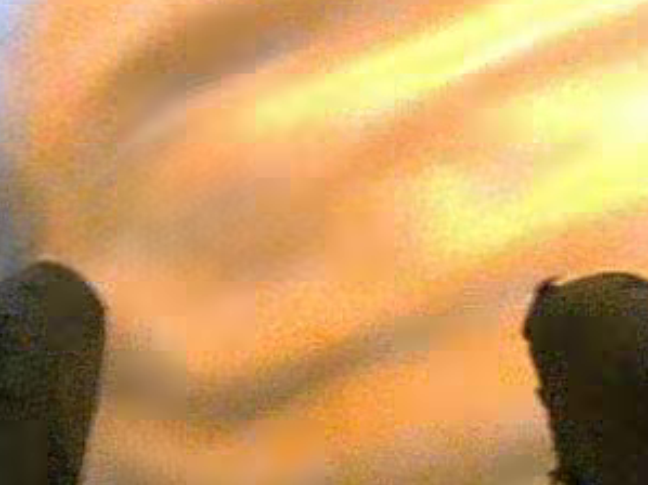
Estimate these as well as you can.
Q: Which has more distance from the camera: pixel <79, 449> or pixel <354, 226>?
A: pixel <354, 226>
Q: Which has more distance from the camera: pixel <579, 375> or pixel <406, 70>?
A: pixel <406, 70>
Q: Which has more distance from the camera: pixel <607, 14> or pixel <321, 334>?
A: pixel <321, 334>
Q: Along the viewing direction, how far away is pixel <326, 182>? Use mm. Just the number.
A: 183
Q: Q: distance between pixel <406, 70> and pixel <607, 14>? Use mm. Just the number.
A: 38
